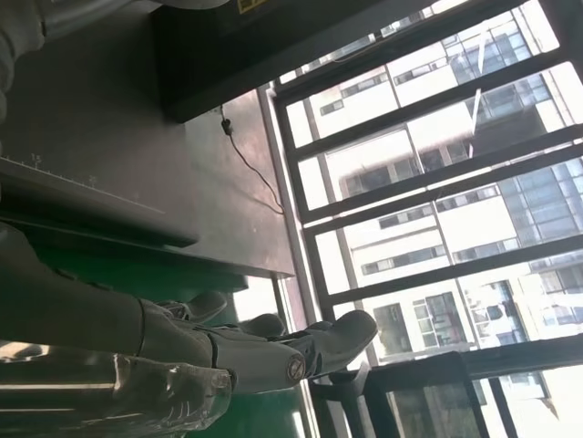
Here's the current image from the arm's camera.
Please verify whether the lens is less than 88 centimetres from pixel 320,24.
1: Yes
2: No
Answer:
1
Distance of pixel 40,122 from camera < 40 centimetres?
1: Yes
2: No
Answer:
1
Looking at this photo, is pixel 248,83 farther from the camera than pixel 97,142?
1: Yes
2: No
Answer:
1
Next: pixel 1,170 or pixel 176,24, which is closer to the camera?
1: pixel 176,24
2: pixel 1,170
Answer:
2
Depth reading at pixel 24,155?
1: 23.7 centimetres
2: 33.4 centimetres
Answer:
1
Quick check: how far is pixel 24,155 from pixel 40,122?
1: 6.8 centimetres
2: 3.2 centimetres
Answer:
2
